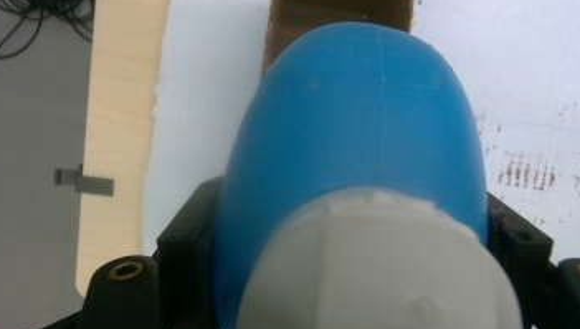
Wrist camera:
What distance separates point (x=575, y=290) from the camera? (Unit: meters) Maybe 0.062 meters.
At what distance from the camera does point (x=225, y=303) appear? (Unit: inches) Somewhere near 3.0 inches.
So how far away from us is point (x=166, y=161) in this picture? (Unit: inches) That's 17.0 inches.
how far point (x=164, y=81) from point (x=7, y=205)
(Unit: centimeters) It comes to 104.0 centimeters.
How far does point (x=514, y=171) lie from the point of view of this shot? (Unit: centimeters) Close to 42.8 centimeters.
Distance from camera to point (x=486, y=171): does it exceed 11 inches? yes
